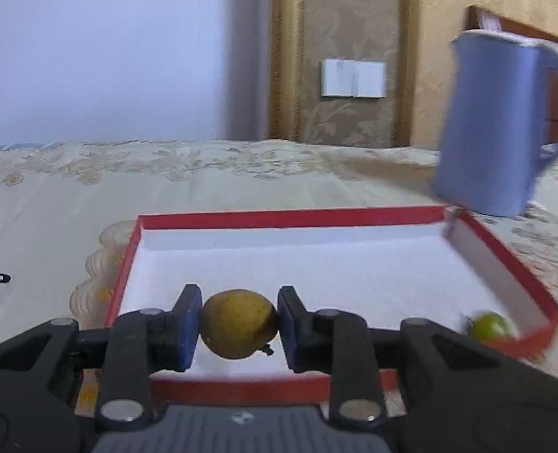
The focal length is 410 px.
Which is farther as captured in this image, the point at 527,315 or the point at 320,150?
the point at 320,150

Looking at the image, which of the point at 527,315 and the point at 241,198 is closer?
the point at 527,315

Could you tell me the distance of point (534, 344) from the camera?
0.779 feet

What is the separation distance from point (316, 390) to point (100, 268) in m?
0.218

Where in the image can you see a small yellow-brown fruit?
(238, 322)

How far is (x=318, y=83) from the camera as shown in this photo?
36.34 inches

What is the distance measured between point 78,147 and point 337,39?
0.639m

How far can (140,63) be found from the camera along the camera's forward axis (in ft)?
2.806

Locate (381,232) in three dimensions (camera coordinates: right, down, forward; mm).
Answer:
(101, 7, 389)

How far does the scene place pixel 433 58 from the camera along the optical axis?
1040mm

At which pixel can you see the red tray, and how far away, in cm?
[504, 260], 32.4 cm

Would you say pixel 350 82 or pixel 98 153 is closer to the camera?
pixel 98 153

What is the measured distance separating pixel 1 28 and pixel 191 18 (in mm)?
469

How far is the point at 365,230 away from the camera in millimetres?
385

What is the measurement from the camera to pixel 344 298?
31.3cm

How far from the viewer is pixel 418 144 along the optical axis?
112.5cm

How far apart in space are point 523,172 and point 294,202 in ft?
1.001

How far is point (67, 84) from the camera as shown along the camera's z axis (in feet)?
2.673

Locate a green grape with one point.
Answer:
(489,327)

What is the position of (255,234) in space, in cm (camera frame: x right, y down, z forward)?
(-2.1, 0.7, 36.6)
